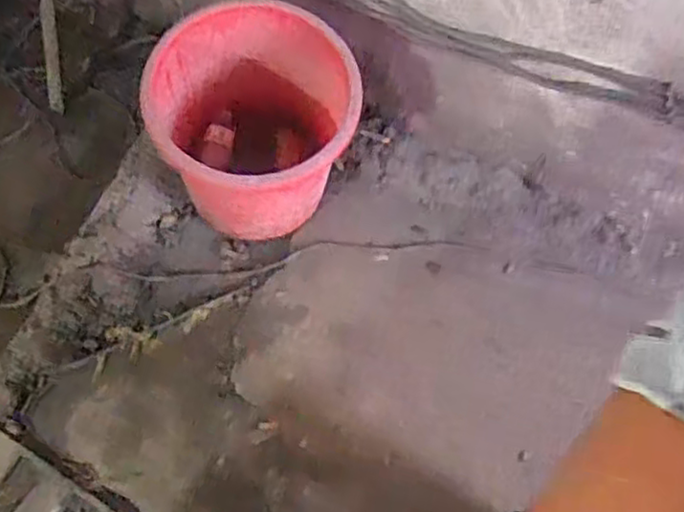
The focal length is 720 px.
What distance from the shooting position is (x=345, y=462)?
1.282 meters

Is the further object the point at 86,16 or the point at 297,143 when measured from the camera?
the point at 86,16

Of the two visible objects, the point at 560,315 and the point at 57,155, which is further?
the point at 57,155

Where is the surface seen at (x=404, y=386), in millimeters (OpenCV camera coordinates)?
(119, 251, 1376)

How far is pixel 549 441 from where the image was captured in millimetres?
1283

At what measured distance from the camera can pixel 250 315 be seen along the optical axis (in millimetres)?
1437

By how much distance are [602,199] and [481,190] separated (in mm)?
235

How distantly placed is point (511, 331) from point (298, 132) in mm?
585

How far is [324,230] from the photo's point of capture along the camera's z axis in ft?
4.966

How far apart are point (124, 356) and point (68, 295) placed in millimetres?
168

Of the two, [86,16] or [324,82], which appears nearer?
[324,82]

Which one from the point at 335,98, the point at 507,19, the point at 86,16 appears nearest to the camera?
the point at 507,19

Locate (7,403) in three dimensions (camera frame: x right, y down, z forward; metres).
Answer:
(-0.625, 0.275, 1.283)

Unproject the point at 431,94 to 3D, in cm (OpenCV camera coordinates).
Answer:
(18.2, -33.0, 151.2)

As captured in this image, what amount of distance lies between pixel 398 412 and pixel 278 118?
0.630 meters

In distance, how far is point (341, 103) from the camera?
1.453 meters

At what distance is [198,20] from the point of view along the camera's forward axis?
1294 millimetres

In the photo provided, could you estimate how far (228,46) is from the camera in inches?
52.84

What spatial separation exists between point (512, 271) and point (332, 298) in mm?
363

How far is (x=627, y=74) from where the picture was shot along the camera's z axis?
1268 millimetres

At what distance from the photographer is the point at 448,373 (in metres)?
1.388

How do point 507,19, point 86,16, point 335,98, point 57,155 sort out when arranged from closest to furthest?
1. point 507,19
2. point 335,98
3. point 57,155
4. point 86,16

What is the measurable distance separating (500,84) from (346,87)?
0.947 ft
